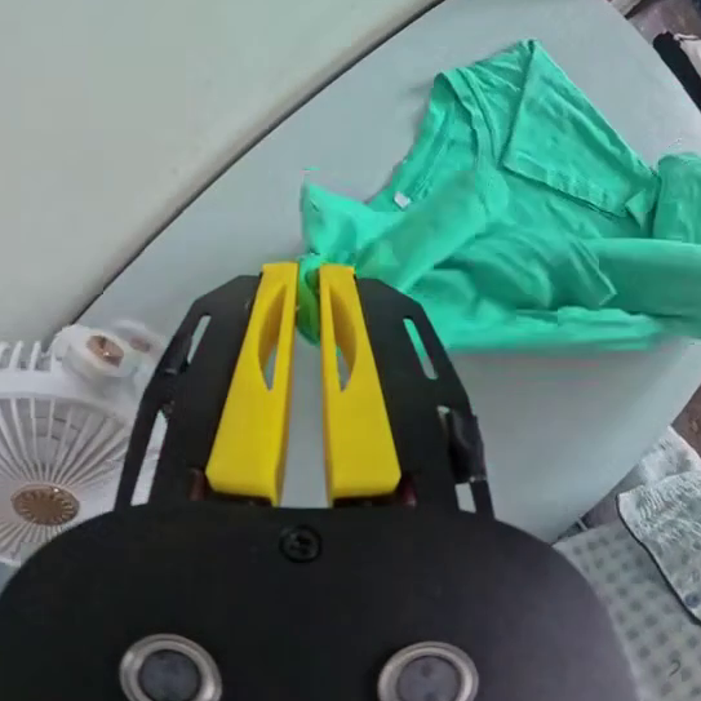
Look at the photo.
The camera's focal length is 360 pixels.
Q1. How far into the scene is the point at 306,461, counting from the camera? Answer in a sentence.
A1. As far as I can tell, the point at 306,461 is 14.3 inches from the camera.

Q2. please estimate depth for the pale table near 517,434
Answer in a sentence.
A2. The camera sees the pale table near 517,434 at a depth of 14.6 inches.

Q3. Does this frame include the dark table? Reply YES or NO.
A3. NO.

